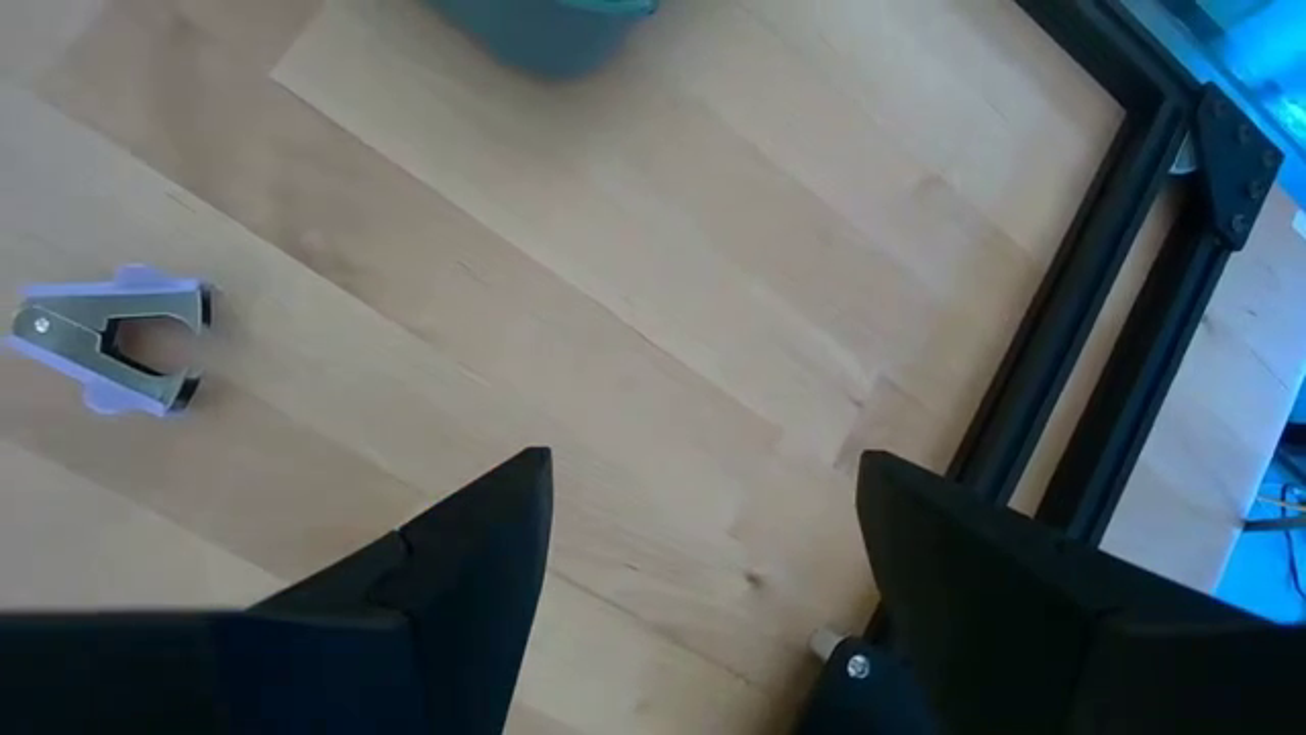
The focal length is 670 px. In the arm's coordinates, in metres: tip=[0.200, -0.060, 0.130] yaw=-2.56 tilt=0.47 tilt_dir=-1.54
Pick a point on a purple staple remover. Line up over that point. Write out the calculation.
Purple staple remover: at (70, 315)
Spot straight below the gripper: (575, 428)
Error right in the image ≈ -0.156 m
Error up in the image ≈ 0.036 m
Image right, in the arm's axes = (cos(yaw), sin(yaw)) = (cos(-2.56), sin(-2.56)) = (-0.836, -0.549)
Image up, in the arm's axes = (-sin(yaw), cos(yaw)) = (0.549, -0.836)
Move = error right × image right + error up × image up = -0.156 × (-0.836, -0.549) + 0.036 × (0.549, -0.836) = (0.150, 0.056) m
New position = tip + move = (0.200, -0.060) + (0.150, 0.056) = (0.350, -0.004) m
Distance to move = √(0.150² + 0.056²) = 0.160 m
Already lined up (within 0.02 m)? 0.160 ≥ 0.02, so no
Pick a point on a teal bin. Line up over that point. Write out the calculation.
Teal bin: at (551, 37)
Spot straight below the gripper: (575, 428)
Error right in the image ≈ -0.015 m
Error up in the image ≈ 0.125 m
Image right, in the arm's axes = (cos(yaw), sin(yaw)) = (cos(-2.56), sin(-2.56)) = (-0.836, -0.549)
Image up, in the arm's axes = (-sin(yaw), cos(yaw)) = (0.549, -0.836)
Move = error right × image right + error up × image up = -0.015 × (-0.836, -0.549) + 0.125 × (0.549, -0.836) = (0.081, -0.096) m
New position = tip + move = (0.200, -0.060) + (0.081, -0.096) = (0.281, -0.156) m
Distance to move = √(0.081² + (-0.096)²) = 0.126 m
Already lined up (within 0.02 m)? 0.126 ≥ 0.02, so no
